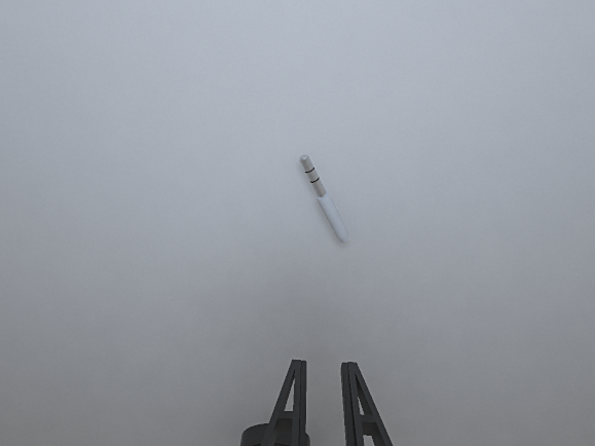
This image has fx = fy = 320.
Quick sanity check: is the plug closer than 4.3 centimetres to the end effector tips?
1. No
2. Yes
1.

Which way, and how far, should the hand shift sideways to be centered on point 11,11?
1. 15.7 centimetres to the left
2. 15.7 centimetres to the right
1.

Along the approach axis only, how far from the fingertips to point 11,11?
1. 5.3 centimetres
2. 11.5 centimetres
2.

